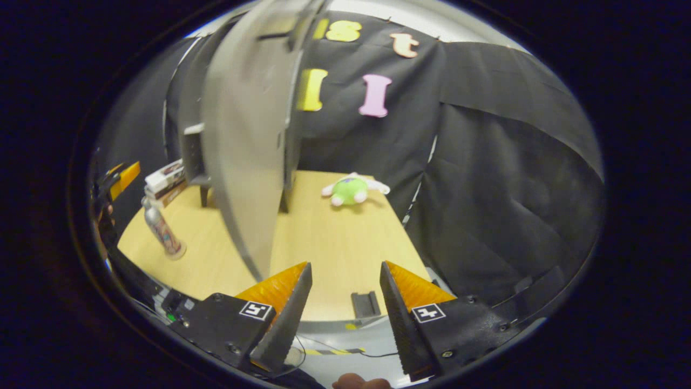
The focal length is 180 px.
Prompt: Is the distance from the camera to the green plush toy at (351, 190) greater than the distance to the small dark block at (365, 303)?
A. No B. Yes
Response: B.

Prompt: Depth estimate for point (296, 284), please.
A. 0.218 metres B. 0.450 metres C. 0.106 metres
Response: C.

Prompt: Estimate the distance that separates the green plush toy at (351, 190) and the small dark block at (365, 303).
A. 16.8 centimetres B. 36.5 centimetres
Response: B.

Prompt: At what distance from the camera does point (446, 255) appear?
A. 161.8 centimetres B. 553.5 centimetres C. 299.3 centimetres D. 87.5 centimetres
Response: D.

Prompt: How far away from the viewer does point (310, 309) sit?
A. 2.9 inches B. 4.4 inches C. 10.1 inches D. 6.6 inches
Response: C.

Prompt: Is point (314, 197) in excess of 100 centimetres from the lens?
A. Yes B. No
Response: B.

